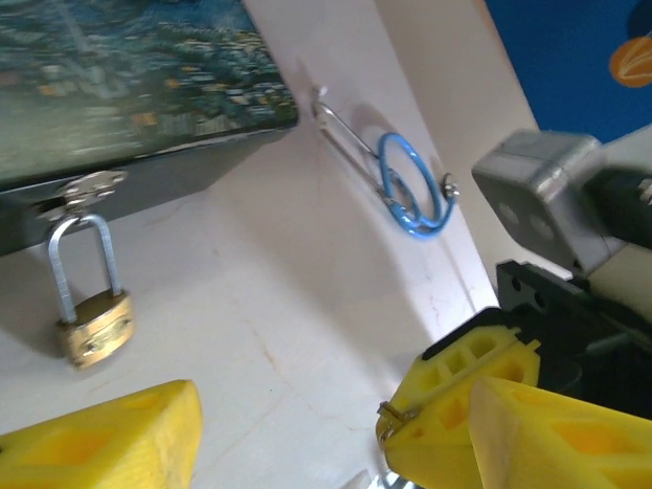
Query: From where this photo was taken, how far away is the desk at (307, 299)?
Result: ~30.5 centimeters
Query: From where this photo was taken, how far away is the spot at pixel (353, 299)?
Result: ~34.6 centimeters
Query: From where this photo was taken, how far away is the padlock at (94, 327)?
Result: ~17.2 centimeters
